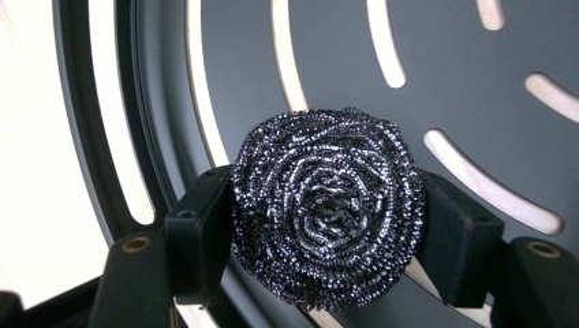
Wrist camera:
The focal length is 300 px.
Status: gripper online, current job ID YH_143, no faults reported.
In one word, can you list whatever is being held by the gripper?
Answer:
Scourer
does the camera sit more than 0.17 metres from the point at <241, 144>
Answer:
No
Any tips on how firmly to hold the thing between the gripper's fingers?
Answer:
Grip gently; it can squash
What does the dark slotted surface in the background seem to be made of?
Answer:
Possibly dark plastic
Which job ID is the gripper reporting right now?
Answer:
YH_143
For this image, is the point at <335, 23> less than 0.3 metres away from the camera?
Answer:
Yes
